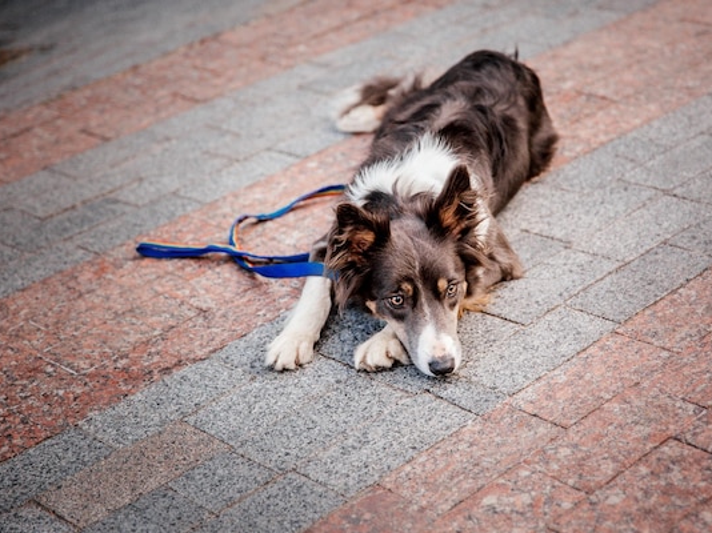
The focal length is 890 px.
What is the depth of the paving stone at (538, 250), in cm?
506.2
